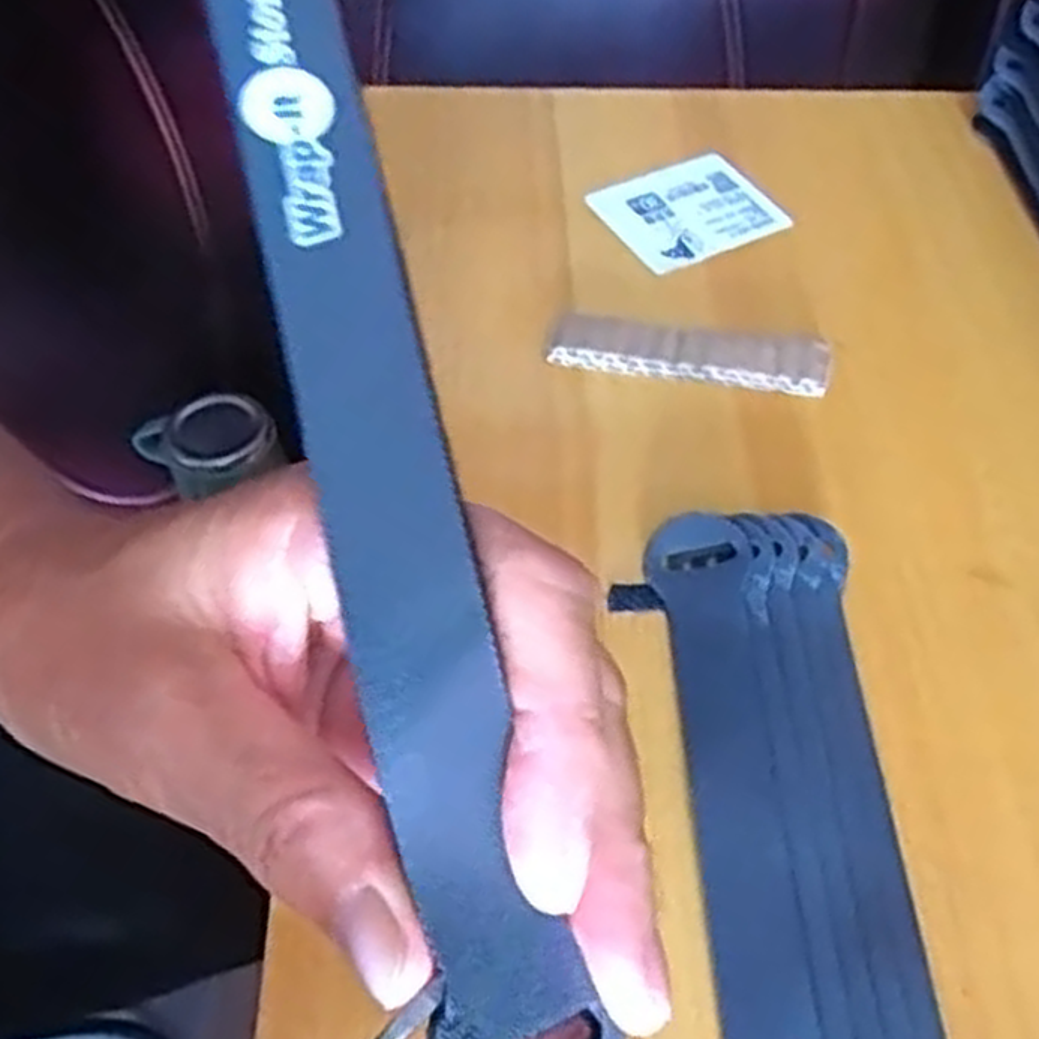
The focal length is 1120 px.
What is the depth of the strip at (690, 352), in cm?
34.7
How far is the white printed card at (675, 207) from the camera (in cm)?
39.9
